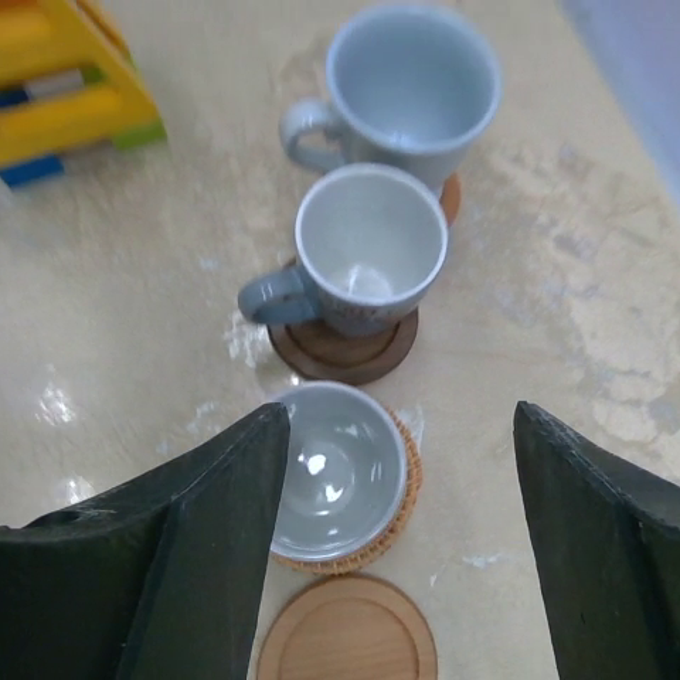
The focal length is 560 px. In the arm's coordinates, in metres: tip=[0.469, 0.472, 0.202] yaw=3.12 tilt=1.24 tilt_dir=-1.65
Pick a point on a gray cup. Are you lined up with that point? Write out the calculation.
Gray cup: pixel (342, 468)
Spot straight below the gripper: (365, 464)
Gap right in the image ≈ -0.009 m
Gap up in the image ≈ -0.002 m
Image right, in the arm's axes = (cos(yaw), sin(yaw)) = (cos(3.12), sin(3.12)) = (-1.000, 0.022)
Image up, in the arm's axes = (-sin(yaw), cos(yaw)) = (-0.022, -1.000)
Move = gap right × image right + gap up × image up = -0.009 × (-1.000, 0.022) + (-0.002) × (-0.022, -1.000) = (0.009, 0.002) m
Target = tip + move = (0.469, 0.472) + (0.009, 0.002) = (0.478, 0.474) m
Length of the move = √(0.009² + 0.002²) = 0.009 m
Lined up (within 0.02 m)? 0.009 < 0.02, so yes
